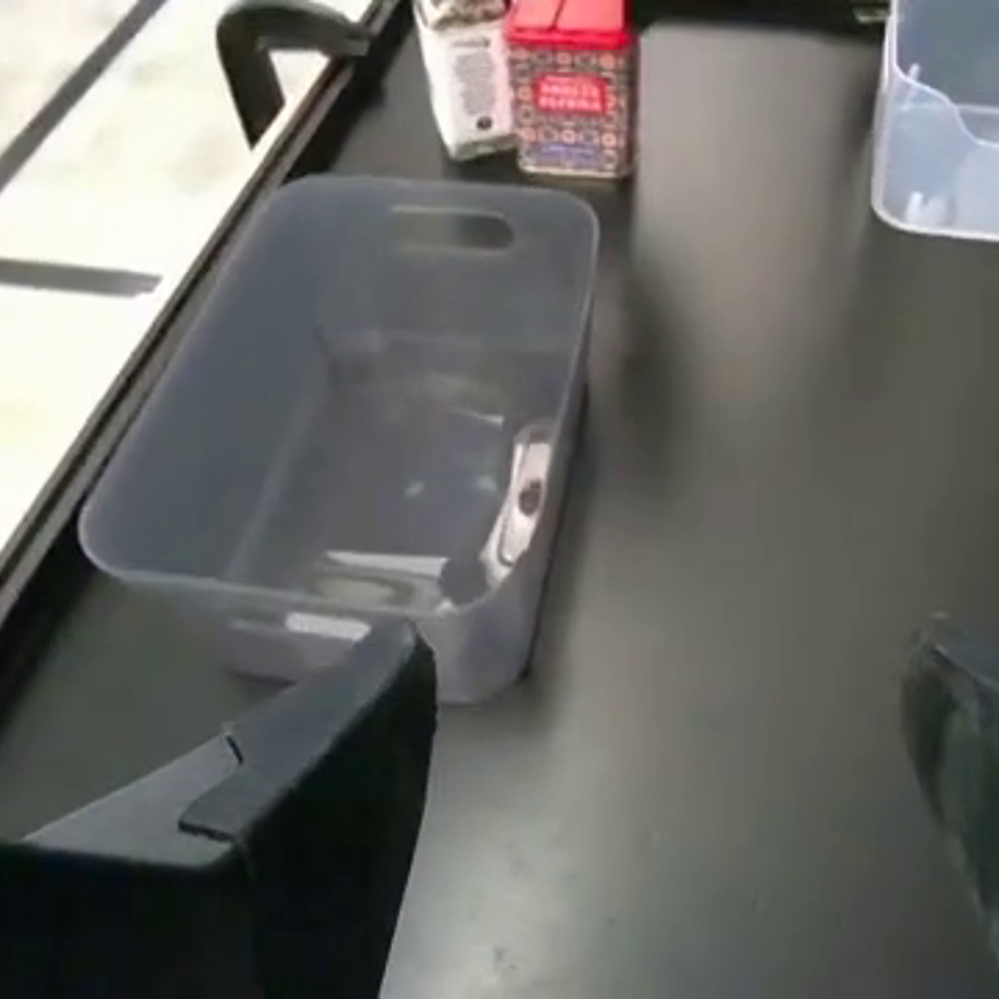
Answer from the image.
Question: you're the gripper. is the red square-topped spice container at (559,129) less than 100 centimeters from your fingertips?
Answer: Yes

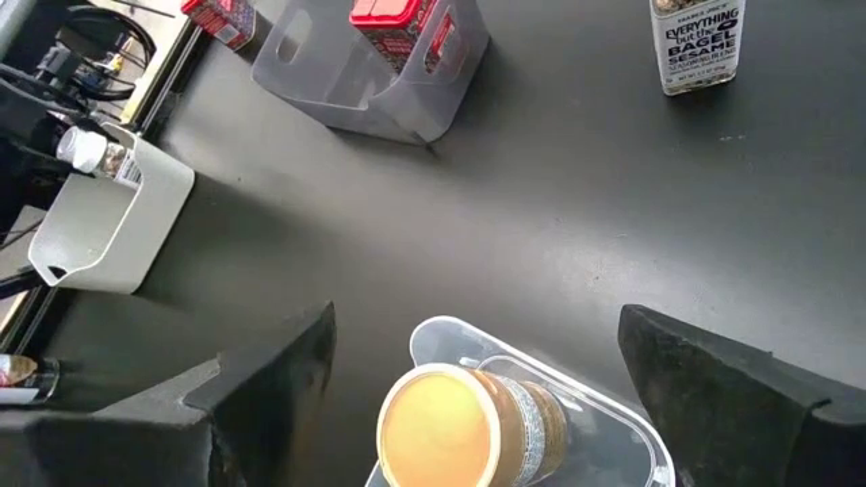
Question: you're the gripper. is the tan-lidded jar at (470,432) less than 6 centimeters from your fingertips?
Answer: No

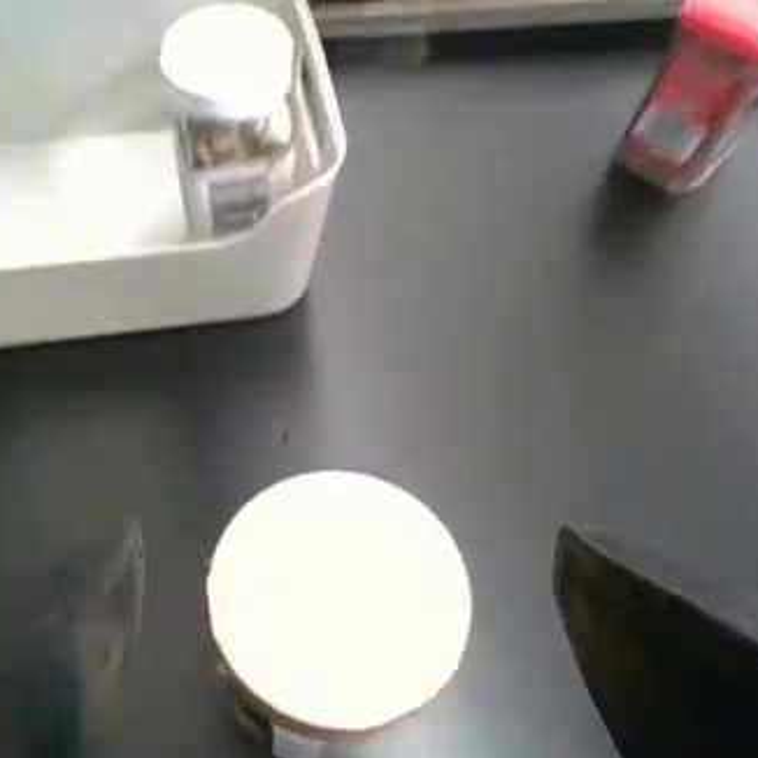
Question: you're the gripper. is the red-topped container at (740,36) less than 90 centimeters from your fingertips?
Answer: Yes

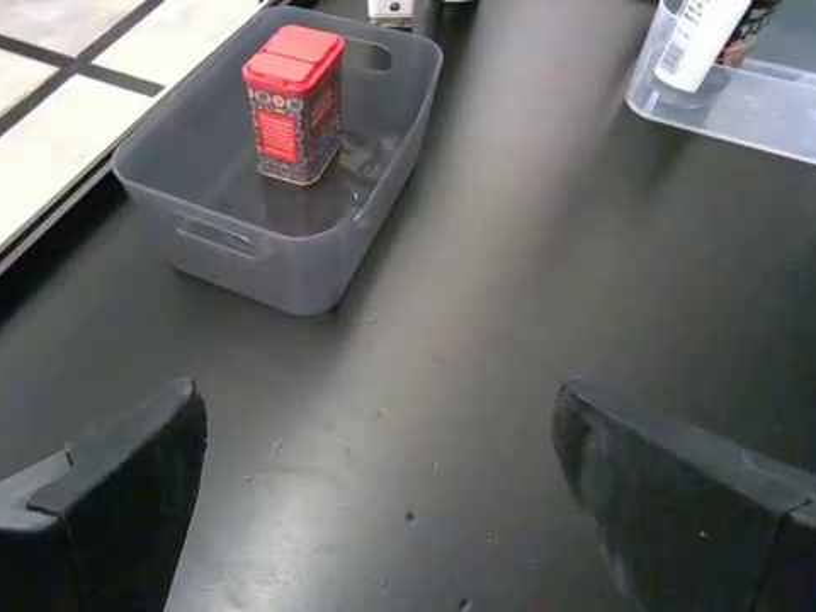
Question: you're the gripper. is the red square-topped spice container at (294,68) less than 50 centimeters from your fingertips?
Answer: Yes

